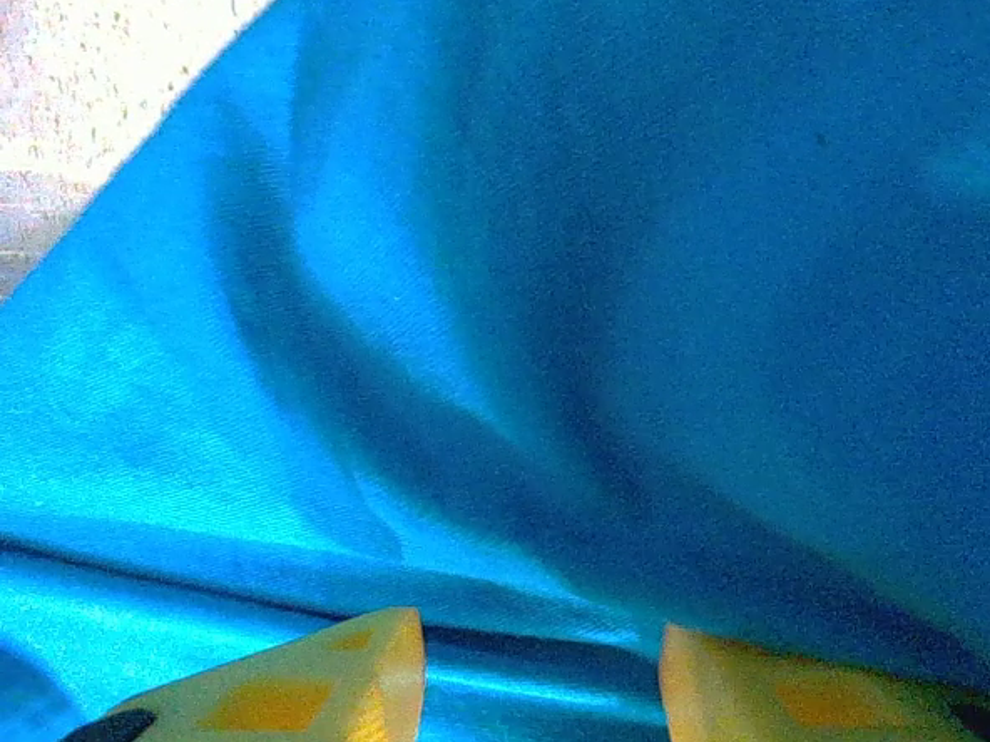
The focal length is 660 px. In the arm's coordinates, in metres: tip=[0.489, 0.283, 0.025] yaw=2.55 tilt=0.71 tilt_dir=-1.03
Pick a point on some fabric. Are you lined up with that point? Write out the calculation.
Fabric: at (562, 323)
Where the gripper would land if lowered vertically: (574, 621)
Error right in the picture ≈ -0.001 m
Error up in the picture ≈ 0.044 m
Picture right, in the arm's axes = (cos(yaw), sin(yaw)) = (cos(2.55), sin(2.55)) = (-0.830, 0.558)
Picture up, in the arm's axes = (-sin(yaw), cos(yaw)) = (-0.558, -0.830)
Move = error right × picture right + error up × picture up = -0.001 × (-0.830, 0.558) + 0.044 × (-0.558, -0.830) = (-0.024, -0.037) m
New position = tip + move = (0.489, 0.283) + (-0.024, -0.037) = (0.465, 0.246) m
Distance to move = √((-0.024)² + (-0.037)²) = 0.044 m
Lined up (within 0.02 m)? 0.044 ≥ 0.02, so no
